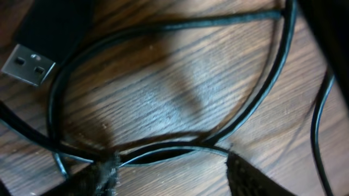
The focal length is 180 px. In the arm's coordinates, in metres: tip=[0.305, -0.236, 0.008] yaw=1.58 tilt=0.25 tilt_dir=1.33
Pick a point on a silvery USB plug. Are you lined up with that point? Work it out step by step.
Silvery USB plug: at (27, 62)
Spot straight below the gripper: (167, 139)
Offset right in the image ≈ -0.052 m
Offset up in the image ≈ 0.056 m
Image right, in the arm's axes = (cos(yaw), sin(yaw)) = (cos(1.58), sin(1.58)) = (-0.009, 1.000)
Image up, in the arm's axes = (-sin(yaw), cos(yaw)) = (-1.000, -0.009)
Move = offset right * image right + offset up * image up = -0.052 * (-0.009, 1.000) + 0.056 * (-1.000, -0.009) = (-0.056, -0.053) m
Goal = tip + move = (0.305, -0.236) + (-0.056, -0.053) = (0.249, -0.289) m
Length of the move = sqrt((-0.056)^2 + (-0.053)^2) = 0.077 m
Lined up (within 0.02 m)? 0.077 >= 0.02, so no
